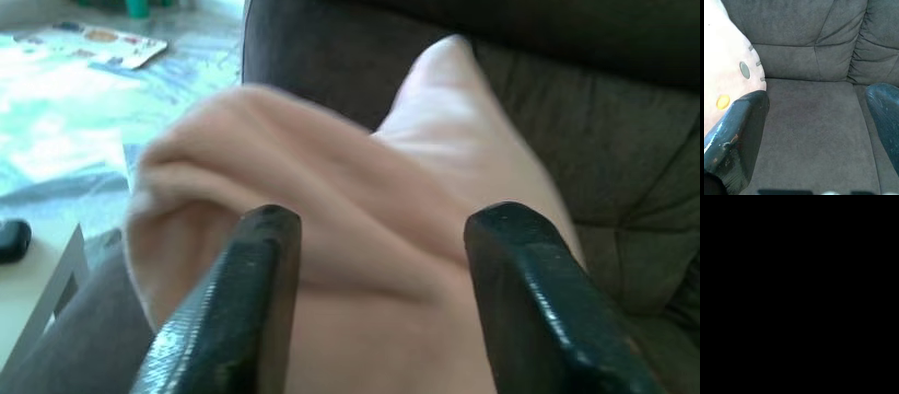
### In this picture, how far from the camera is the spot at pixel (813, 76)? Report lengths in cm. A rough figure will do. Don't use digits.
fifty-nine centimetres

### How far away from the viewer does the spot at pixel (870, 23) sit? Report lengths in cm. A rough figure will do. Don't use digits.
fifty-three centimetres

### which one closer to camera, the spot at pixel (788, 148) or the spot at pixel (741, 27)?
the spot at pixel (788, 148)

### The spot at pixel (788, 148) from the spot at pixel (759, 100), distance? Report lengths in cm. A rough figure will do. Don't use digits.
thirty-five centimetres

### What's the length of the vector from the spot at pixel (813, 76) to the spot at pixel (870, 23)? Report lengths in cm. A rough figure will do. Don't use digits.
twenty-five centimetres

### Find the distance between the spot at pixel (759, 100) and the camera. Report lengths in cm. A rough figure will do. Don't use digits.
eight centimetres

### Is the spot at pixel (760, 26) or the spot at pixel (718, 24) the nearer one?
the spot at pixel (718, 24)

